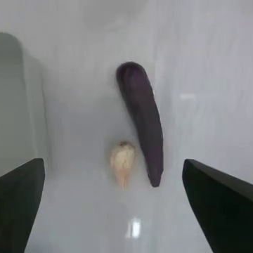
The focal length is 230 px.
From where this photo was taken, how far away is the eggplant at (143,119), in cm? 27.8 cm.
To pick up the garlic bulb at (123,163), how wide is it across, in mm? 29 mm.
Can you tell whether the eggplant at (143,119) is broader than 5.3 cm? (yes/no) No.
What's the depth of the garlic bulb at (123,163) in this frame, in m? 0.283 m.
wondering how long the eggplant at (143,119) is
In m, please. 0.149 m.
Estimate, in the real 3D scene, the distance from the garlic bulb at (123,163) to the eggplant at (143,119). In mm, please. 59 mm.
